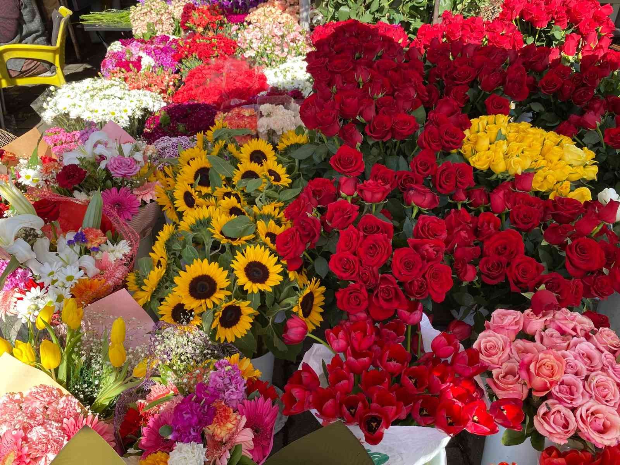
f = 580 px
Q: Work out how far the cluster of sunflowers located at (x=228, y=241) is from the camera's viewpoint. Use mm.
A: 1129 mm
Q: The red rose located at (x=386, y=299) — depth? Use mm.
A: 935 mm
Q: From where this photo was taken, how far away is the sunflower located at (x=202, y=284)? Use mm.
A: 1060 mm
Q: What's the range from the camera to the surface at (x=118, y=196)? Use mm.
A: 1371 mm
